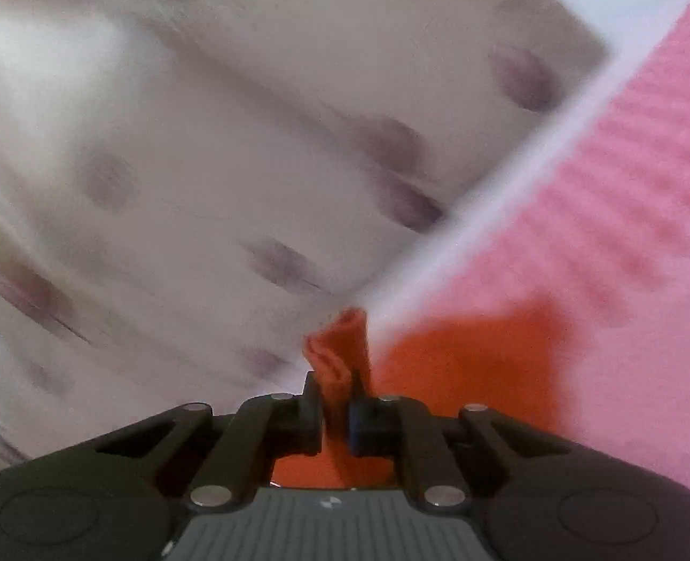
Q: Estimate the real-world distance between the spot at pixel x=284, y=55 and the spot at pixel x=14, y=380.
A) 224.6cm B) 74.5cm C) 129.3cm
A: B
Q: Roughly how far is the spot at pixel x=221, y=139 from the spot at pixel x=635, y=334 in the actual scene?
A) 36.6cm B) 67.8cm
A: A
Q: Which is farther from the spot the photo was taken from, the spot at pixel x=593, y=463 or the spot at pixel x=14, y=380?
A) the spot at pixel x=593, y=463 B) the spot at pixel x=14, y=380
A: B
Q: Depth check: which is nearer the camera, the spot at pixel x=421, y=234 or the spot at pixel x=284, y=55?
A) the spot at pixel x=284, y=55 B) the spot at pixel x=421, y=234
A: A
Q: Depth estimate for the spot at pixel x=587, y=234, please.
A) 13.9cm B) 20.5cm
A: B
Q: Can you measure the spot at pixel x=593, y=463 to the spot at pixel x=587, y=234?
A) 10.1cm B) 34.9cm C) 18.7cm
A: C
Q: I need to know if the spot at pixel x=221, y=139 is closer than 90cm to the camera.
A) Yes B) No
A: A
